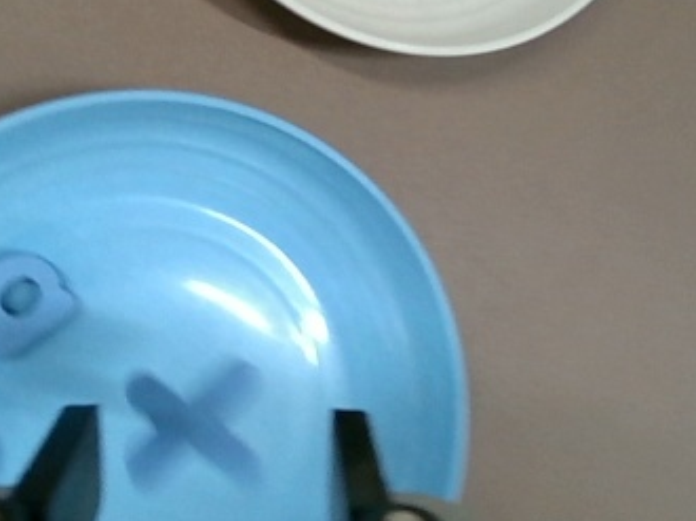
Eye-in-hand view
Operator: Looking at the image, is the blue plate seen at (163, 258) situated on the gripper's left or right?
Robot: Left.
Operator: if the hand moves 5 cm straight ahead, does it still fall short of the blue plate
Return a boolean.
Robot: True
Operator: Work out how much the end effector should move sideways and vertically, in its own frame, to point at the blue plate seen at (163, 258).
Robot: Left 2.1 cm; up 2.7 cm.
